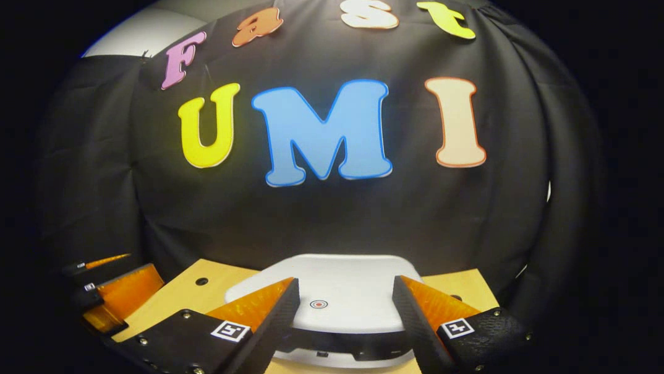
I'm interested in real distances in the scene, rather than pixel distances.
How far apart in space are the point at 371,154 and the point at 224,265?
62.6cm

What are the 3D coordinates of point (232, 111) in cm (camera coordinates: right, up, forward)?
(-28.5, 24.4, 47.0)

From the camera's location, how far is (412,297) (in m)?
0.101

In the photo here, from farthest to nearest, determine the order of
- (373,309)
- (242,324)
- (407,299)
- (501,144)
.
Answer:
(501,144)
(373,309)
(407,299)
(242,324)

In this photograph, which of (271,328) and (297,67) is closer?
(271,328)

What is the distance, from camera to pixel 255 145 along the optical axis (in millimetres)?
481

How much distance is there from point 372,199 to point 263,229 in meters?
0.317

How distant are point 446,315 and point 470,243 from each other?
1.751ft

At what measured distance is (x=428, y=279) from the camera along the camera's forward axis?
0.483 meters

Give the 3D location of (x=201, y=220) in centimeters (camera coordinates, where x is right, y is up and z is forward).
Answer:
(-44.6, -12.0, 55.3)

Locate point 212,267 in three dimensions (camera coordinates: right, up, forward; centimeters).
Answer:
(-42.7, -30.8, 54.4)

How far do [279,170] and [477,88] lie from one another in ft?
1.988

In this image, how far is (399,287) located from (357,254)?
0.399 meters

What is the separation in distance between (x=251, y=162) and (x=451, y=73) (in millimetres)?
604

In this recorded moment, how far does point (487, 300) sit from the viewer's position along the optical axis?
1.078 feet

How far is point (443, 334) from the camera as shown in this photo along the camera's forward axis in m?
0.052

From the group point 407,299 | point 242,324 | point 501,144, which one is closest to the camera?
point 242,324

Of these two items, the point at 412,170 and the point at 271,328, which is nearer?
the point at 271,328

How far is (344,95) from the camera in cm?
42.6

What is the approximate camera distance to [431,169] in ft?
1.444

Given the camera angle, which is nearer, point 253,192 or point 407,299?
point 407,299

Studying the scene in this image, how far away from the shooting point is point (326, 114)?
44.1 cm

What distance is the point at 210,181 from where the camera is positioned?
0.520m
